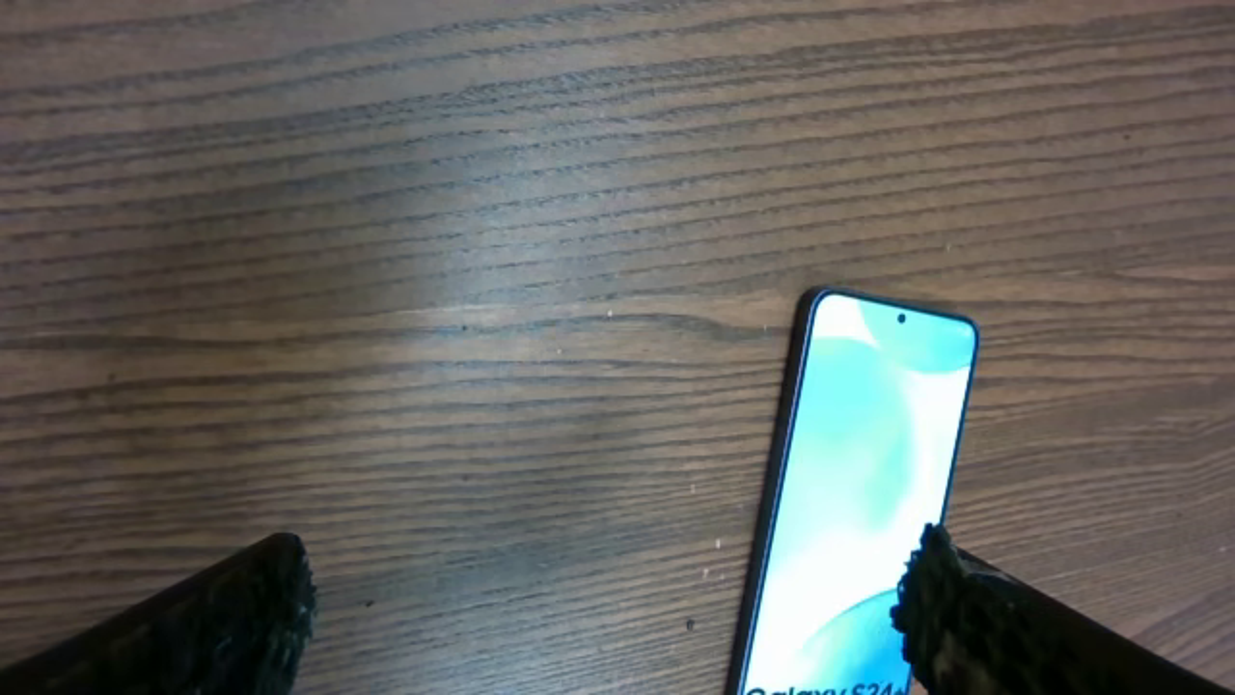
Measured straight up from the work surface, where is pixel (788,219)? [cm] approx. 0.0 centimeters
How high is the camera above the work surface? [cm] approx. 18.2 centimeters
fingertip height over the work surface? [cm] approx. 9.6 centimeters
